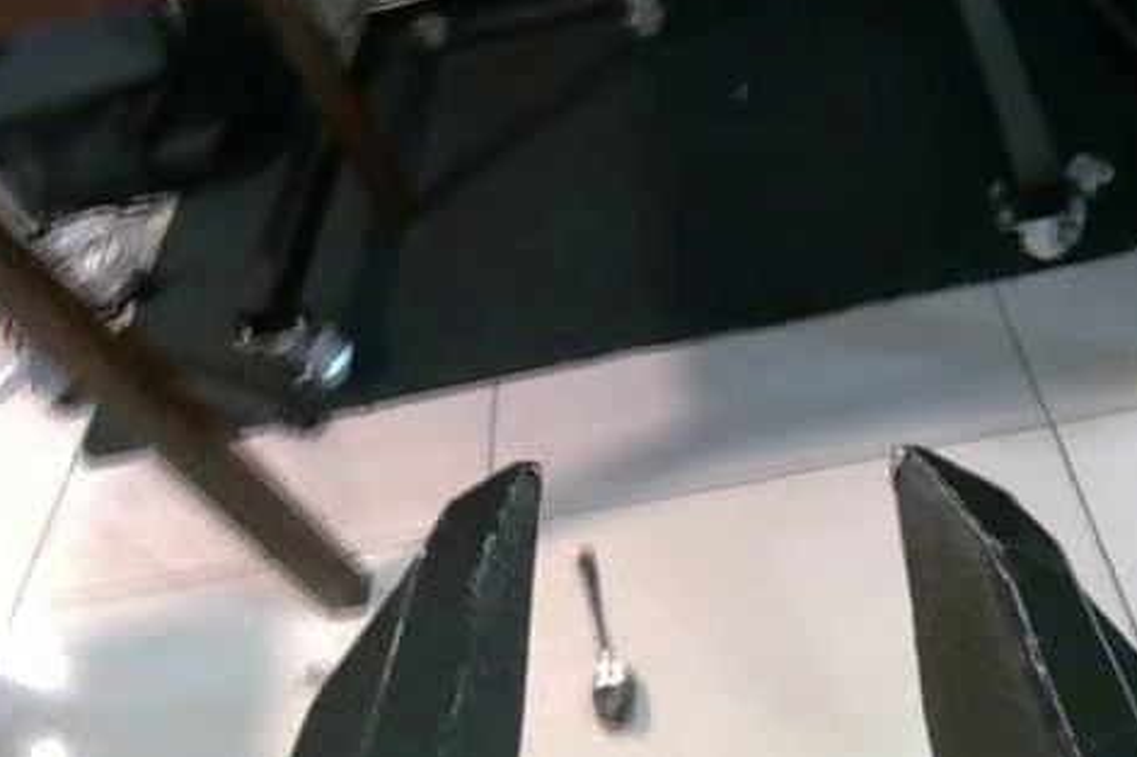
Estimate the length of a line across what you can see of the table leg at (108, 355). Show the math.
Physical size ≈ 4.5 cm
Edge pixels: (83, 384), (130, 331)
Apparent size = √((130 − 83)² + (384 − 331)²) = 71 px
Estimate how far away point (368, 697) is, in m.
0.076
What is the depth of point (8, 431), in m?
1.187
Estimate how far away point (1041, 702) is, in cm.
7.5
